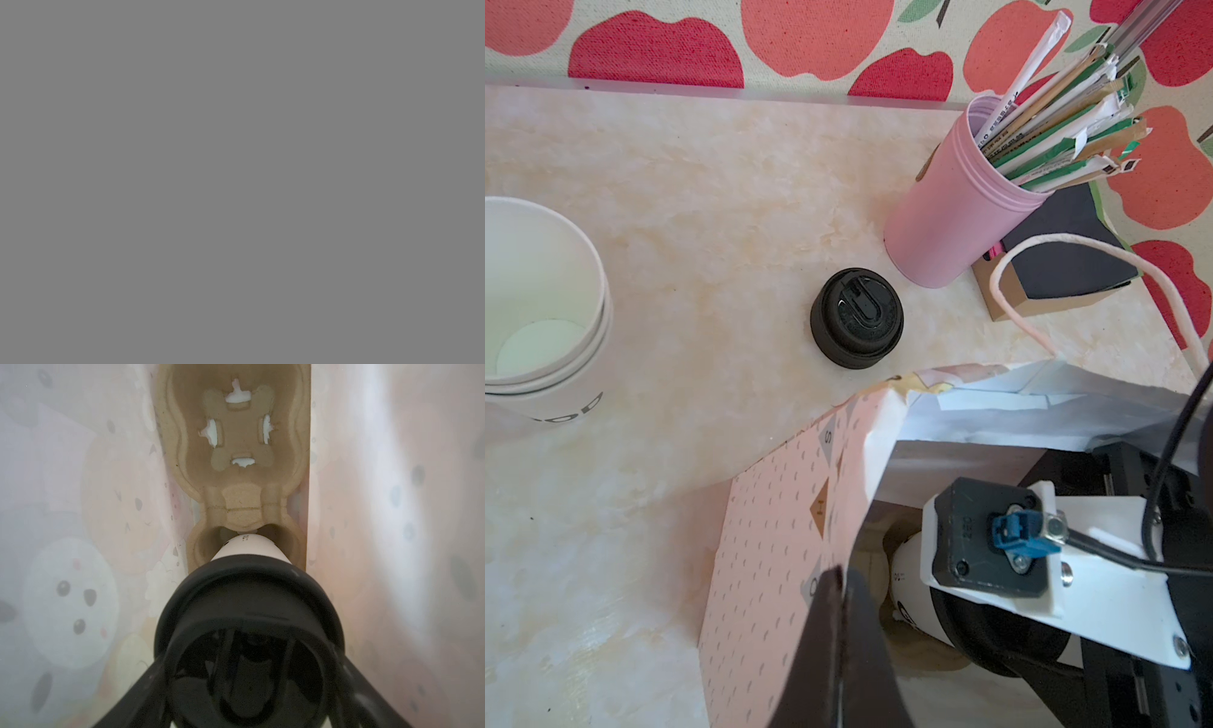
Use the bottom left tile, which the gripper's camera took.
Camera distance of the black lid at (248, 610)?
(A) 0.050 m (B) 0.070 m
(B) 0.070 m
Please tell me whether point (261, 432) or point (158, 384) is farther from the camera.
(A) point (261, 432) (B) point (158, 384)
(A) point (261, 432)
how far is the black lid at (248, 610) from point (222, 414) in real life
(A) 0.084 m (B) 0.264 m (C) 0.149 m
(C) 0.149 m
